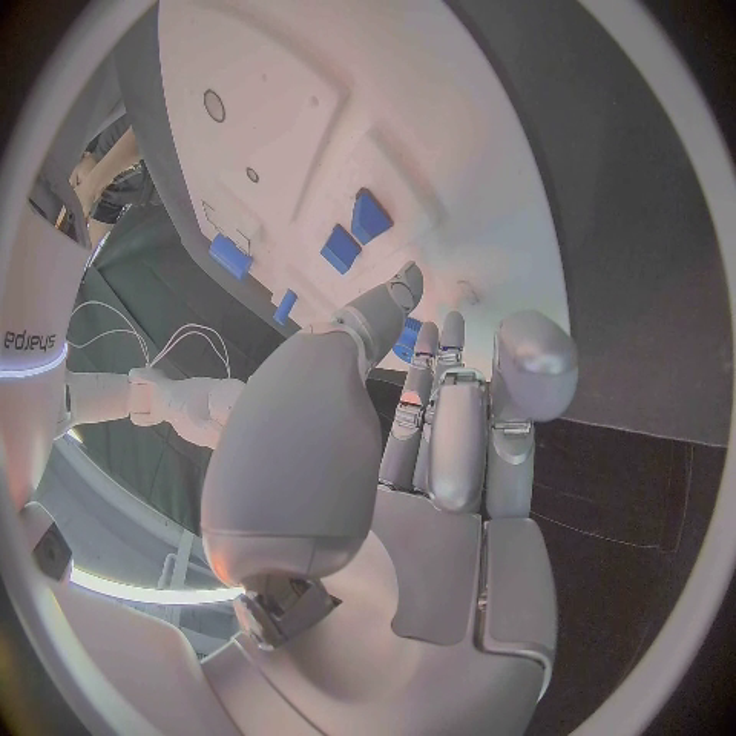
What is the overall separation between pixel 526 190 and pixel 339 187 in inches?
3.88

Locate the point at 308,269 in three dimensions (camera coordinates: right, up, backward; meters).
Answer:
(-0.069, 0.088, -0.210)

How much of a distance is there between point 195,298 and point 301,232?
126.9cm

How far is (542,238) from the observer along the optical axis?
74 mm

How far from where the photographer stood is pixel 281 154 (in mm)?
96

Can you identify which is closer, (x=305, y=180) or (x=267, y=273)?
(x=305, y=180)

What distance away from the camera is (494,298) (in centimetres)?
12.2

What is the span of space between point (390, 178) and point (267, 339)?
50.13 inches

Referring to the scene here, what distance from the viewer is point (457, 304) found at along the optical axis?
5.78 inches

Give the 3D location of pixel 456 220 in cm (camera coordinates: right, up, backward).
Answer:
(4.4, 6.4, -9.4)

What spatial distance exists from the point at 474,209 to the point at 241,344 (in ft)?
4.277

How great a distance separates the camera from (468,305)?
14.1cm

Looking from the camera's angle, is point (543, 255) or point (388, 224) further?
point (388, 224)

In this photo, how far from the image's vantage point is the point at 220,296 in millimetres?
1009

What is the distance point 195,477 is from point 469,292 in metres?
1.575

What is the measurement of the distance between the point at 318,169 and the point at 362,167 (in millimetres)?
33

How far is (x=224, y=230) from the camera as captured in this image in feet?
0.639

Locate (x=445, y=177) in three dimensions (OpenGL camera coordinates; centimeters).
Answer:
(3.4, 7.2, -7.8)

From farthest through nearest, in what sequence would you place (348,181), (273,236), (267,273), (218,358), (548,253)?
(218,358) → (267,273) → (273,236) → (348,181) → (548,253)

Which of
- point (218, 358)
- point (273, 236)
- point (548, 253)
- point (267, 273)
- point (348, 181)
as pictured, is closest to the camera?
point (548, 253)

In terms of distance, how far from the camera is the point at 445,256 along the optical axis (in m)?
0.119

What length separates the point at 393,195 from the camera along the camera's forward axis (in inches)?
3.68
